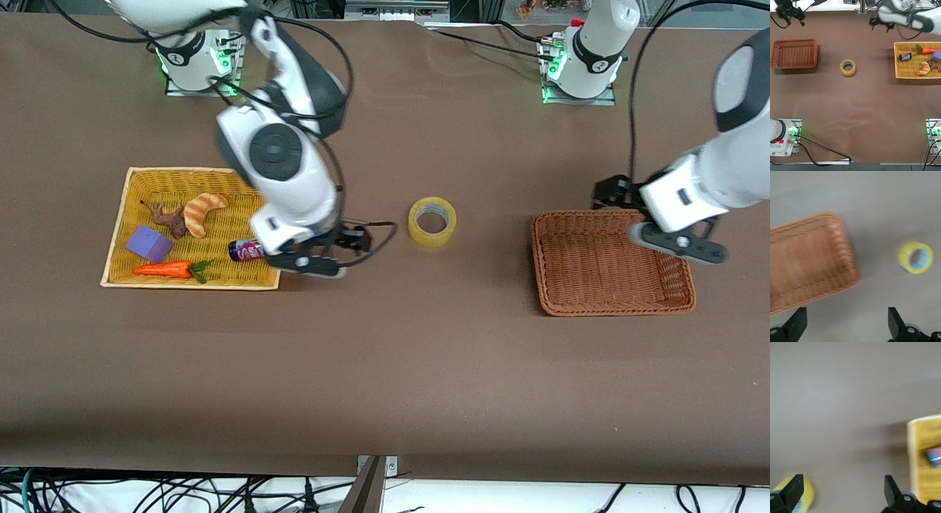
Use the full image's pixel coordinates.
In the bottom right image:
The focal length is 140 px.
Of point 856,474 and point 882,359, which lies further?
point 856,474

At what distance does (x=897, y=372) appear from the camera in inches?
14.05

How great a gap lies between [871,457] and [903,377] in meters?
0.230

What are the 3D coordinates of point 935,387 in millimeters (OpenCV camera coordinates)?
(205, -103, 354)

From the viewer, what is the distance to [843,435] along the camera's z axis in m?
0.390

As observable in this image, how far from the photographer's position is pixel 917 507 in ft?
0.326

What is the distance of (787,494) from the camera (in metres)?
0.113

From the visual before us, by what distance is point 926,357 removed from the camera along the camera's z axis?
347 millimetres

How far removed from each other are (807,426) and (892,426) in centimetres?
24.0

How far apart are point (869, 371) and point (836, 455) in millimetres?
249

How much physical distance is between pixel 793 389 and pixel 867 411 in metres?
0.218

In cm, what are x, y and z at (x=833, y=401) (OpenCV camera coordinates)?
(-6.1, -7.1, 38.0)

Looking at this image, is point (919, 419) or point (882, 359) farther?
point (882, 359)

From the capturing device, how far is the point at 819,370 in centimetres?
37.3

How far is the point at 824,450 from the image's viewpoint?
401mm

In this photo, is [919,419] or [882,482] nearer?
[919,419]

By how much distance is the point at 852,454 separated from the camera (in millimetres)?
395
